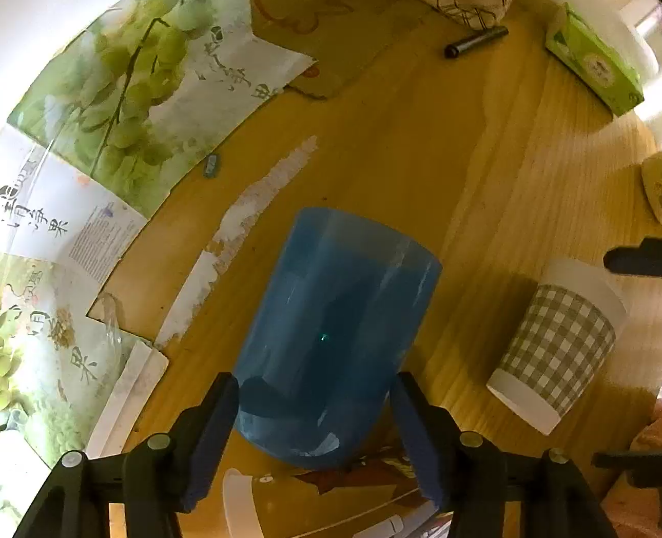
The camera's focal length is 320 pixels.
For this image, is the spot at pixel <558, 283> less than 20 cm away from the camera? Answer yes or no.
yes
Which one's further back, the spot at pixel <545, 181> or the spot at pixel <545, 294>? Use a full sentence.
Out of the spot at pixel <545, 181> and the spot at pixel <545, 294>, the one further from the camera is the spot at pixel <545, 181>.
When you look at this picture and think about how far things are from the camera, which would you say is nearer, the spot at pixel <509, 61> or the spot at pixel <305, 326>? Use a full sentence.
In this photo, of the spot at pixel <509, 61> and the spot at pixel <305, 326>, the one closer to the camera is the spot at pixel <305, 326>.
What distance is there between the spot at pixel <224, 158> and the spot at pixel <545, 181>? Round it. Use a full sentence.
The actual distance between the spot at pixel <224, 158> and the spot at pixel <545, 181> is close to 24 cm.
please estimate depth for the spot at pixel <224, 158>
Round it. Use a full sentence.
Seen from the camera, the spot at pixel <224, 158> lies at a depth of 18 cm.
